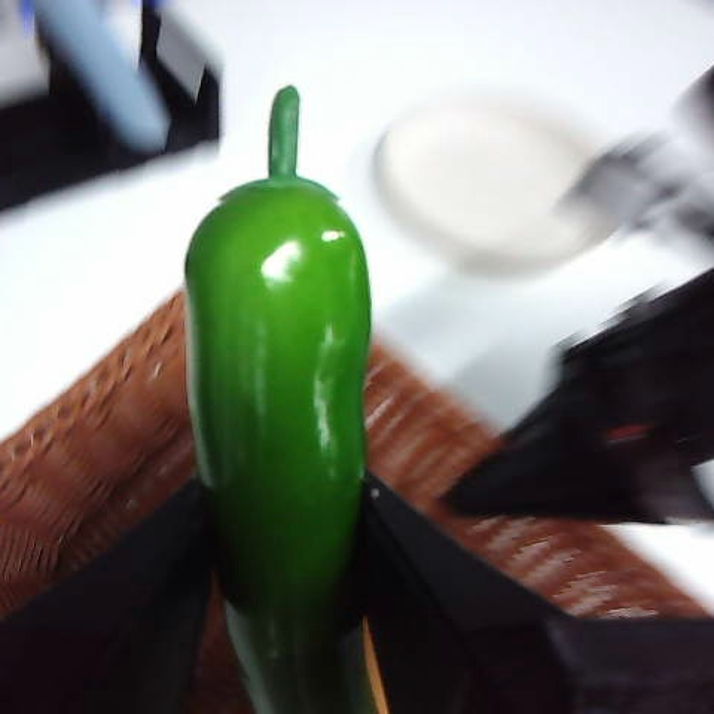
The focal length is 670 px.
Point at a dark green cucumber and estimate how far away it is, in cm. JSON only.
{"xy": [277, 387], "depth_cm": 9.4}
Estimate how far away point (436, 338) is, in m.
0.504
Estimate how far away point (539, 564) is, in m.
0.355
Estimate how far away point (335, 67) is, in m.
0.691
